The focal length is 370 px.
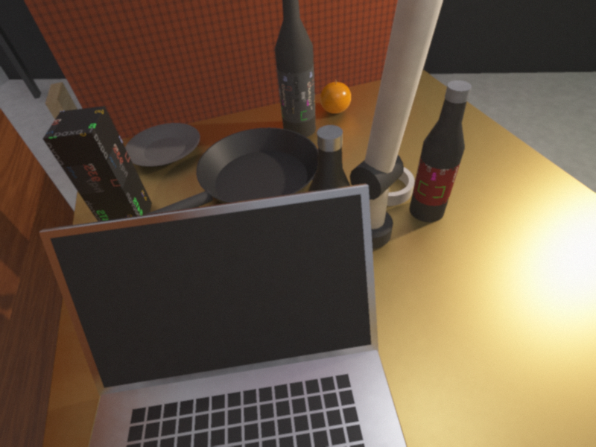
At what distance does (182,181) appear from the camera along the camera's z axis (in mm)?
753

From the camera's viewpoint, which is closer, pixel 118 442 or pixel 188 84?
pixel 118 442

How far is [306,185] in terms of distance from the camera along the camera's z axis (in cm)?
65.1

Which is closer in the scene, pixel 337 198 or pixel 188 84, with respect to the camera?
pixel 337 198

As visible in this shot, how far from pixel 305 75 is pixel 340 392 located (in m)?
0.58

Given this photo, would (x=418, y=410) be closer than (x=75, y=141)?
Yes

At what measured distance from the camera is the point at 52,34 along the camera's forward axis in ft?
2.80

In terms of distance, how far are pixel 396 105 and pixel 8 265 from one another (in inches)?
27.22

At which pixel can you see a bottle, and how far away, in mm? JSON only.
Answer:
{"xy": [440, 156], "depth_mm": 533}

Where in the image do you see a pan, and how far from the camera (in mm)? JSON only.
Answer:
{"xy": [252, 167], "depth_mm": 762}

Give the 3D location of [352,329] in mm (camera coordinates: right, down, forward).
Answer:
(68, 132, 457)

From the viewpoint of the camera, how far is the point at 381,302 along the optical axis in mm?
531

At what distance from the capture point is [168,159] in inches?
31.57

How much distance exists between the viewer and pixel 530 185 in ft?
2.22

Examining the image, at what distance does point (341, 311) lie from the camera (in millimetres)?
447

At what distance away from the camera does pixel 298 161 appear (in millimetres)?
768

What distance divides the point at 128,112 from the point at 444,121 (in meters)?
0.87

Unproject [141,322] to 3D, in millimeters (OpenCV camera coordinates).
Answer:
(-182, 115, 428)

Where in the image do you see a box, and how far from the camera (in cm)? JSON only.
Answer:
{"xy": [97, 163], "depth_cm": 54.8}

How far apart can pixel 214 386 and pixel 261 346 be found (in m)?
0.07

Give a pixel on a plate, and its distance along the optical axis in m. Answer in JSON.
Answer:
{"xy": [162, 144], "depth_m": 0.846}
